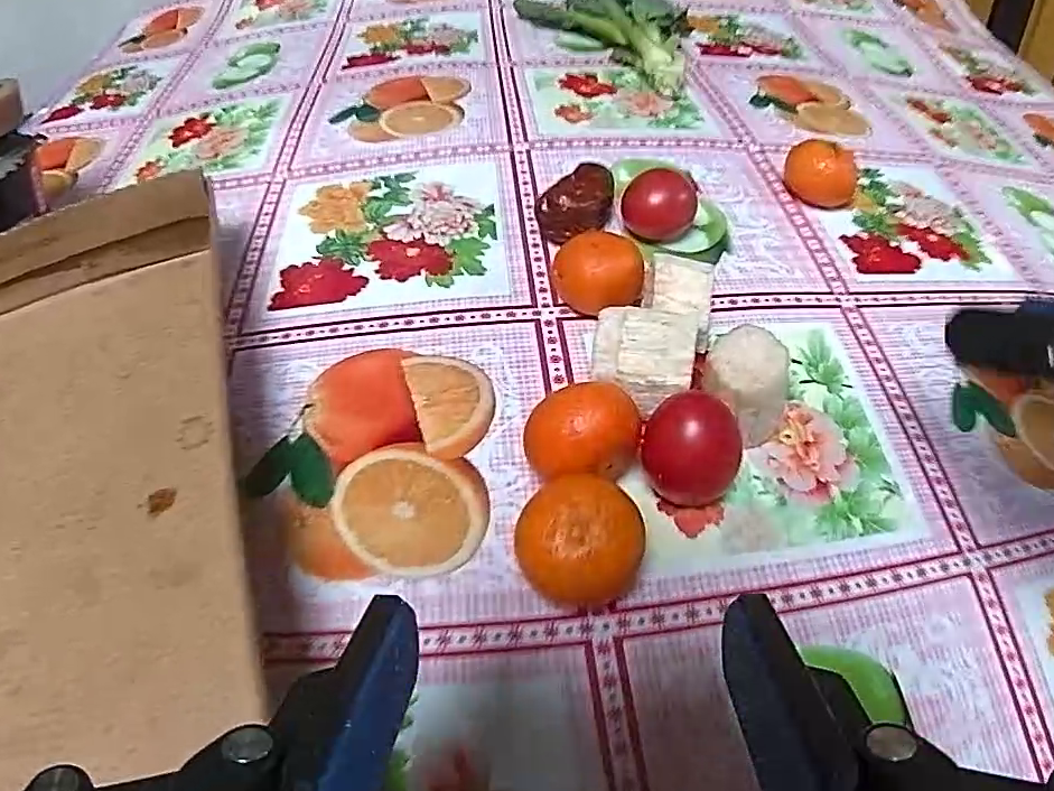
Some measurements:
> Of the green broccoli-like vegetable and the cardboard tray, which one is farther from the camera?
the green broccoli-like vegetable
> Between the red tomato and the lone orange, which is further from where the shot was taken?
the lone orange
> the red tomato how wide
roughly 0.029 m
